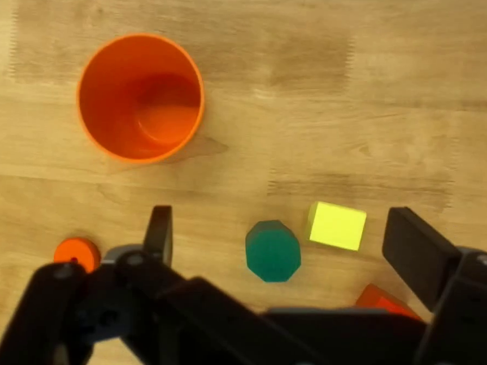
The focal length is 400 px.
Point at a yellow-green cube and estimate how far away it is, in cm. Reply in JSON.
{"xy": [336, 222], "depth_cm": 27.9}
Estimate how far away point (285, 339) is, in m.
0.076
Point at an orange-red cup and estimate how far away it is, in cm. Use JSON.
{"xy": [140, 92], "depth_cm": 31.4}
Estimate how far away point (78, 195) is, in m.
0.330
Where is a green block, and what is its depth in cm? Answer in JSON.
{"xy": [273, 249], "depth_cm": 27.1}
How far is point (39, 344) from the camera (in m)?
0.083
